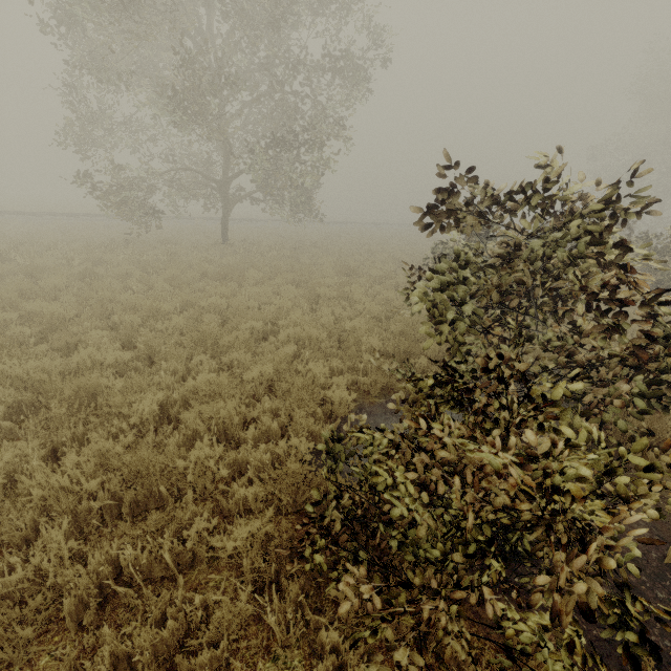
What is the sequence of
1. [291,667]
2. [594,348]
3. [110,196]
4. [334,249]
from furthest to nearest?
[334,249]
[110,196]
[594,348]
[291,667]

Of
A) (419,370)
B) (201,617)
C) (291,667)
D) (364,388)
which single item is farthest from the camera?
(419,370)

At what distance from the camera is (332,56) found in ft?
47.2

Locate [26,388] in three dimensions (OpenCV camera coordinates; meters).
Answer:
(-4.68, 0.80, 5.09)

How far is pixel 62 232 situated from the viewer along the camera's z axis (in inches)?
768

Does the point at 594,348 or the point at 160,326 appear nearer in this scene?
the point at 594,348

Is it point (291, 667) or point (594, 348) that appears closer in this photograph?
point (291, 667)

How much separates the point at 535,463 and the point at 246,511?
2.93 meters

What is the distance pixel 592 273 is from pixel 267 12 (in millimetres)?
15666

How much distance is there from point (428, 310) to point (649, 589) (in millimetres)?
3363

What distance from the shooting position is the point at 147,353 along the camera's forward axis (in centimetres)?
637

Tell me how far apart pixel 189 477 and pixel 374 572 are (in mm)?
2063

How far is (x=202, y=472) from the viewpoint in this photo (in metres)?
3.73

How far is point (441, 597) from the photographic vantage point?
2.15m

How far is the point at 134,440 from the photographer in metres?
4.23

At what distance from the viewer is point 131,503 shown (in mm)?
3430

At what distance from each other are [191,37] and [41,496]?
60.3ft

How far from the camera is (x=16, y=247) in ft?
41.6

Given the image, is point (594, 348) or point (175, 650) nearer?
point (175, 650)

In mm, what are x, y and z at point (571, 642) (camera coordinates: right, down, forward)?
(1023, 1327, 1452)

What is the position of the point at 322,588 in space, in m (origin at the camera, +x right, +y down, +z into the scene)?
(-0.12, 2.22, 2.95)

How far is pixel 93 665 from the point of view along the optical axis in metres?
2.16

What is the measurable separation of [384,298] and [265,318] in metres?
4.20
